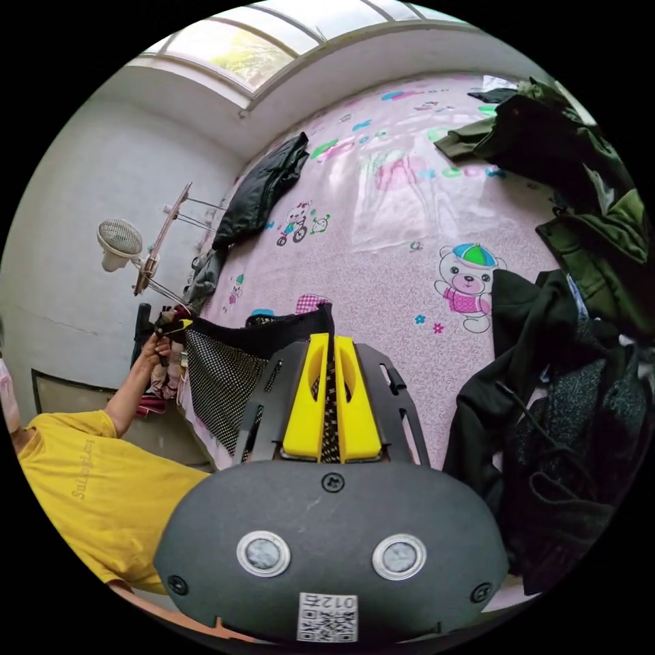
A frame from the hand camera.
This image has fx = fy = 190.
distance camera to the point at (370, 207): 396 mm
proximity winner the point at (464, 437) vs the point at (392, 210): the point at (464, 437)
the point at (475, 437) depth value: 177 mm
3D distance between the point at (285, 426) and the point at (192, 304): 1192 mm
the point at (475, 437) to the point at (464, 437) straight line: 15 mm
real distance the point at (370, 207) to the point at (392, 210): 62 mm
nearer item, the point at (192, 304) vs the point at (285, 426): the point at (285, 426)
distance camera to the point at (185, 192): 766 mm
